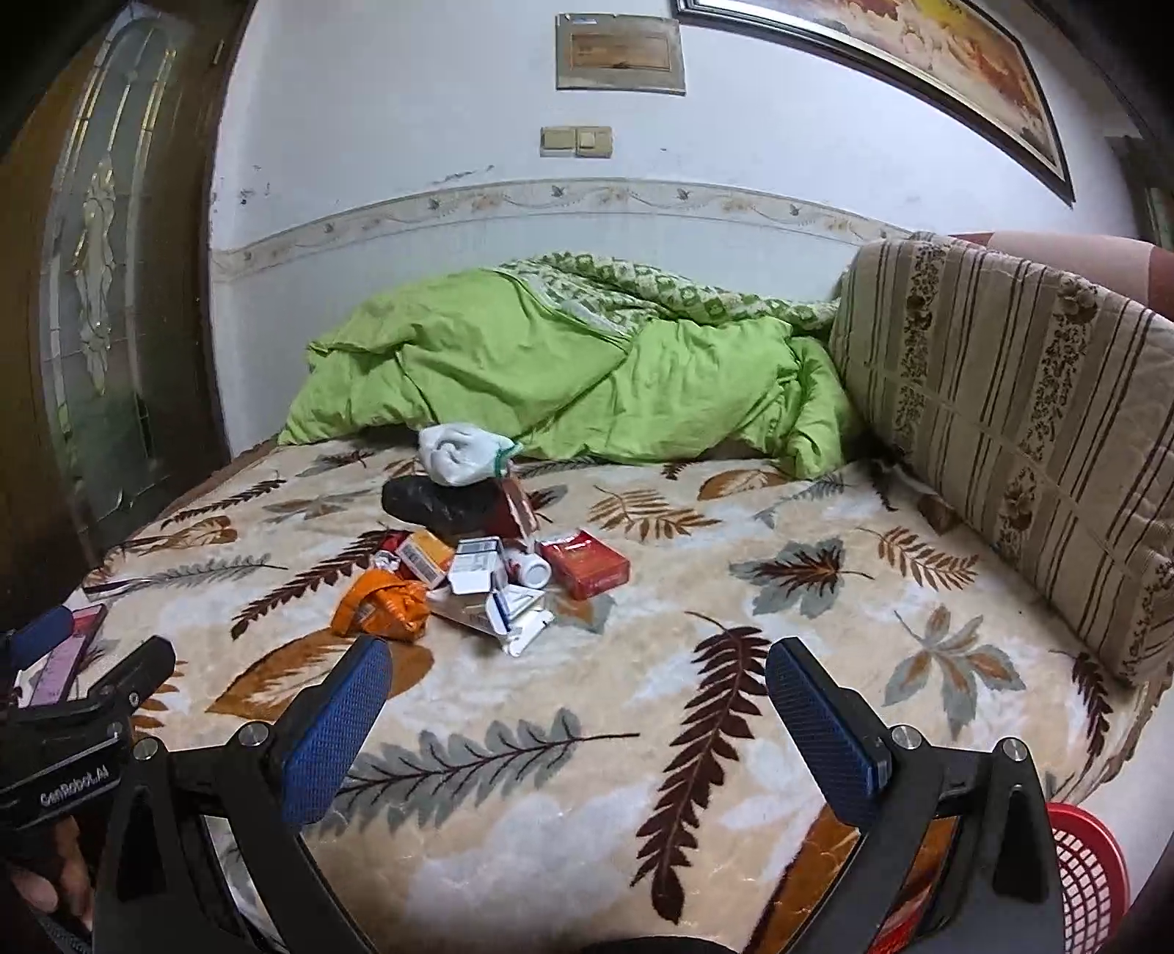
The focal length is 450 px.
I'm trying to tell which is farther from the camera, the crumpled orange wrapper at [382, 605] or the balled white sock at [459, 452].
The balled white sock

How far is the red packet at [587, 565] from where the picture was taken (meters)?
0.400 m

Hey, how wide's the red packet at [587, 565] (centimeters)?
6.0 cm

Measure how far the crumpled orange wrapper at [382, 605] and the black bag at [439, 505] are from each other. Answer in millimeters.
103 mm

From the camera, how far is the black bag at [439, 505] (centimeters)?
37.3 cm

